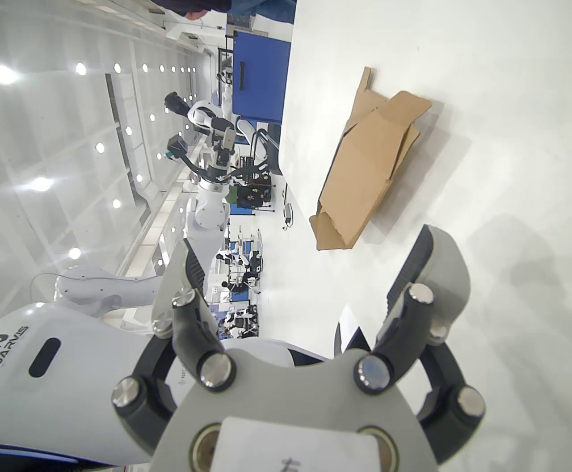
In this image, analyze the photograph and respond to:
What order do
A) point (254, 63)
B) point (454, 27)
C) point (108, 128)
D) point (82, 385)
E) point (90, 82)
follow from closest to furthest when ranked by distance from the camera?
point (454, 27) < point (82, 385) < point (254, 63) < point (90, 82) < point (108, 128)

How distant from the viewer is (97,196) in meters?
4.388

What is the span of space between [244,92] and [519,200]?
55.40 inches

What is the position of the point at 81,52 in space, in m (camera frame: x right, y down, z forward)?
(-4.009, -3.322, 3.608)

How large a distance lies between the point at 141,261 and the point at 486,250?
6690mm

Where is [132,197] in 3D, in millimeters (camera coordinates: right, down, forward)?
(-4156, -784, 5457)

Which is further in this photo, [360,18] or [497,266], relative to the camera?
[360,18]

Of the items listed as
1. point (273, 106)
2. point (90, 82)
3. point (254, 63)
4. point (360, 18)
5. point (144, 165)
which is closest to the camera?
point (360, 18)

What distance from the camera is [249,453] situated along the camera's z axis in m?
0.043

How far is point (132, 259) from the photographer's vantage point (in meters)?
5.350

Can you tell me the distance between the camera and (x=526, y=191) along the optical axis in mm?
110

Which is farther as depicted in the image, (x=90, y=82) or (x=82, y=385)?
(x=90, y=82)

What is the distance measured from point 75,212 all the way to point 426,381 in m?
5.710

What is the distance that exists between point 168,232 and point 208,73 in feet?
14.823

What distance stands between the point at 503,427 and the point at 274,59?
58.70 inches

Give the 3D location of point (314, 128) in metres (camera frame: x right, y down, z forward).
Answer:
(0.045, -0.185, 0.400)

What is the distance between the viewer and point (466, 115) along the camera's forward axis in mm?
142

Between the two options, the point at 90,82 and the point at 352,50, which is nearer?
the point at 352,50

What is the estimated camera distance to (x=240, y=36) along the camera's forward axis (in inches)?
42.20

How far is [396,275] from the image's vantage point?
200mm

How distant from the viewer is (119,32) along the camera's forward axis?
171.47 inches

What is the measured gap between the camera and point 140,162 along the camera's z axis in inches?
218.91

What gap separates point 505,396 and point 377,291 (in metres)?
0.119
